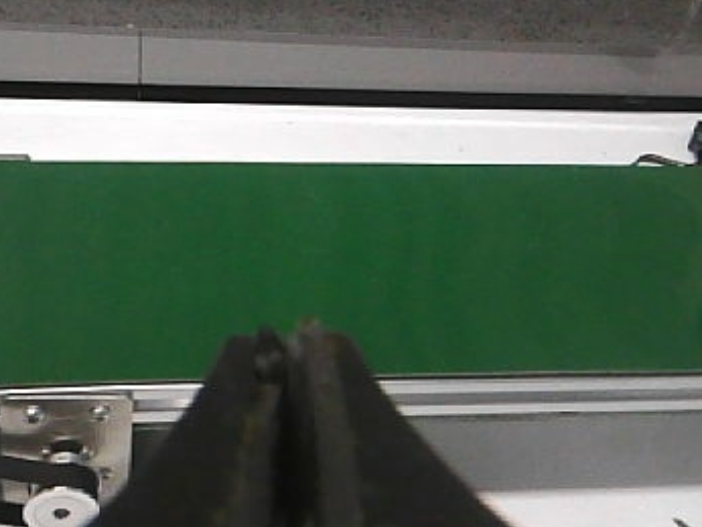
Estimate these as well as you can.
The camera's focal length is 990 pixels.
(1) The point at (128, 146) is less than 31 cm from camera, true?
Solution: Nope.
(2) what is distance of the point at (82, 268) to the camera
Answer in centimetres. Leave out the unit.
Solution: 42.3
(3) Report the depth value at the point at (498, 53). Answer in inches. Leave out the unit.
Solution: 27.1
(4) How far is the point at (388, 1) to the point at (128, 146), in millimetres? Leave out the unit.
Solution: 192
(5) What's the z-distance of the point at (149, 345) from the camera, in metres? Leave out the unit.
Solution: 0.393
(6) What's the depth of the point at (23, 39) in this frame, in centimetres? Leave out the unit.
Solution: 62.3
